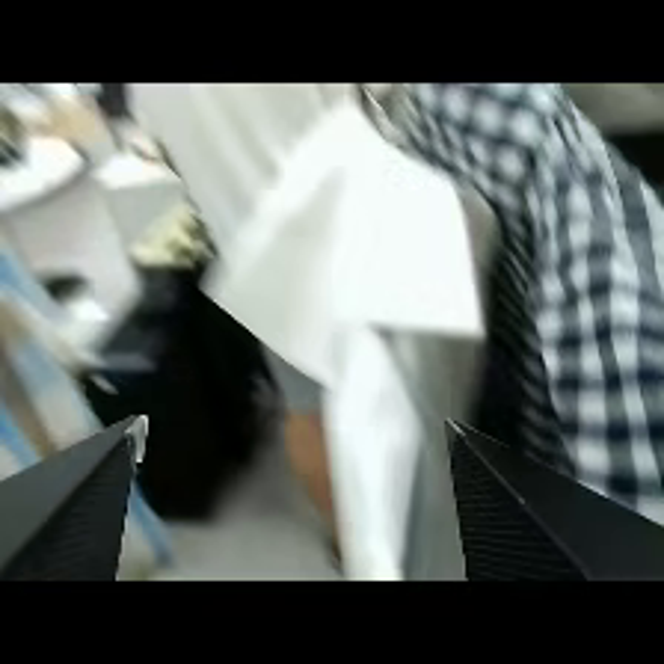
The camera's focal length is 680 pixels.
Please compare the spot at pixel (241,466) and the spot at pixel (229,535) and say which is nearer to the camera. the spot at pixel (229,535)
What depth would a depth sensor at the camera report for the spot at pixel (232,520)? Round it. 1.2 m
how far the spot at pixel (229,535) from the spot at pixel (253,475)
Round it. 0.2 m
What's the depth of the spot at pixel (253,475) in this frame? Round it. 1.3 m
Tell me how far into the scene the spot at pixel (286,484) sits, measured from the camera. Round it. 1.3 m
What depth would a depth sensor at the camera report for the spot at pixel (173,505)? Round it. 1.2 m
